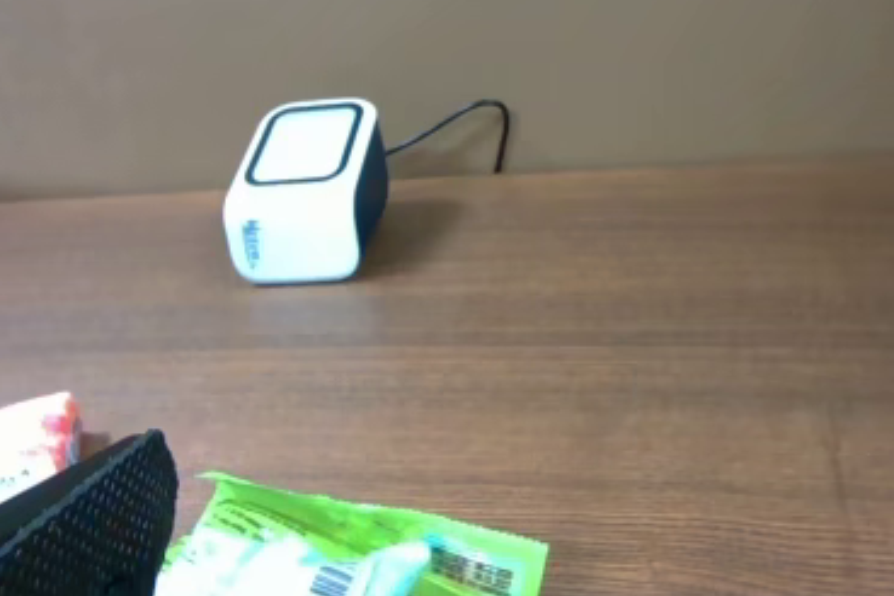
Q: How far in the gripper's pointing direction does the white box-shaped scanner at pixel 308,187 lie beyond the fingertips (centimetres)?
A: about 38.3 cm
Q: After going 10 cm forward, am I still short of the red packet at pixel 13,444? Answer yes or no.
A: yes
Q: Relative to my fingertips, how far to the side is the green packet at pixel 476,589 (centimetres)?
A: left: 2.7 cm
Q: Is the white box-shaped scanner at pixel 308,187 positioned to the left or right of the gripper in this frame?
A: left
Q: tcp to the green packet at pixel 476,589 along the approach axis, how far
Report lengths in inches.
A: about 4.4 in
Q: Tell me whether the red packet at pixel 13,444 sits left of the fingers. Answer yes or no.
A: yes
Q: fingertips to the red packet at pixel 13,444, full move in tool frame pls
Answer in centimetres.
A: left: 24.6 cm, then down: 18.3 cm, then forward: 19.9 cm
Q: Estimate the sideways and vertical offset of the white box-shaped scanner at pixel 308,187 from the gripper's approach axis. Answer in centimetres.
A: left: 15.8 cm, then down: 13.8 cm
